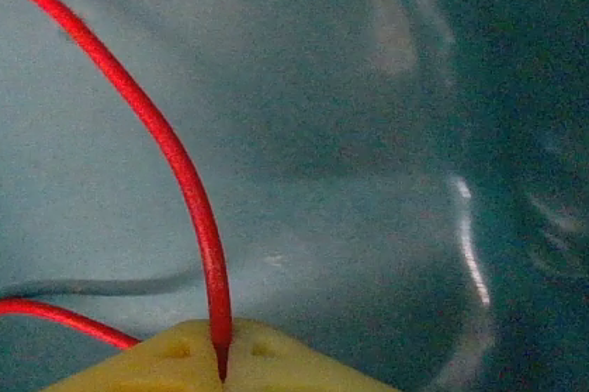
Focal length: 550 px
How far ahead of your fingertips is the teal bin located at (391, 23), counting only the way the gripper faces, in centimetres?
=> Approximately 3.1 cm.
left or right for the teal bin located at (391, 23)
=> My answer: right.
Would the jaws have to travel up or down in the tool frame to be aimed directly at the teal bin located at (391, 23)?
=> It's up.
